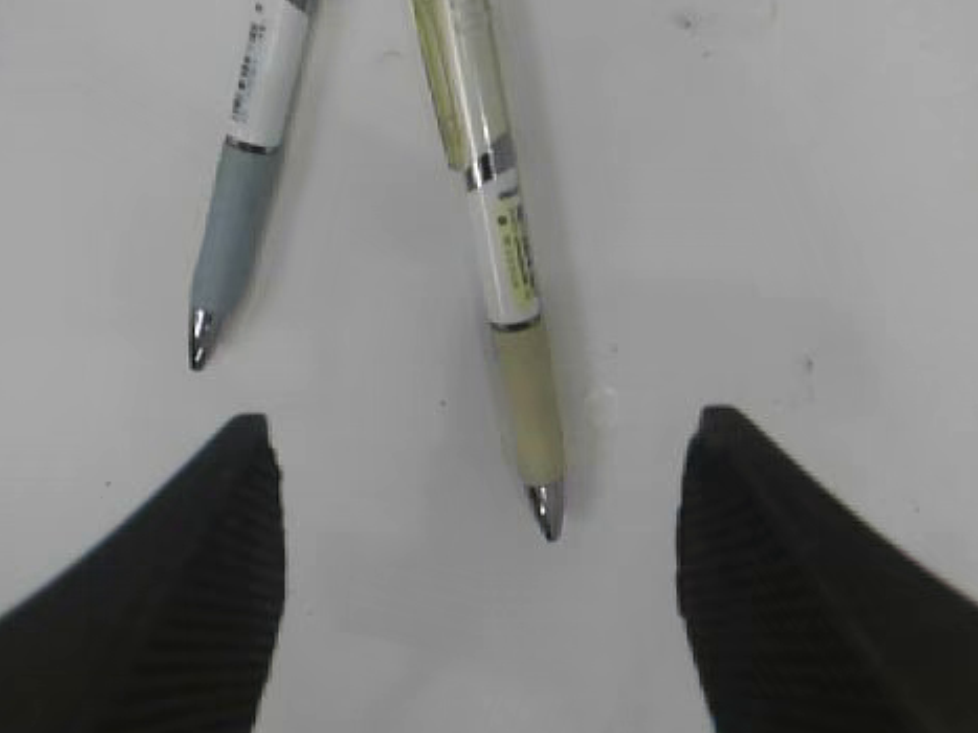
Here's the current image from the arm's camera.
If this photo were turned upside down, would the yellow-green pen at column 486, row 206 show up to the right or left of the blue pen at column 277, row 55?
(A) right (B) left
B
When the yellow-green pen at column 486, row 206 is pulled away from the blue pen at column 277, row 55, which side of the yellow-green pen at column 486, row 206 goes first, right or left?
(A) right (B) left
A
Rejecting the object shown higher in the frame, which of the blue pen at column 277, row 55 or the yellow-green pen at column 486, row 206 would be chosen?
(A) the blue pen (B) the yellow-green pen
B
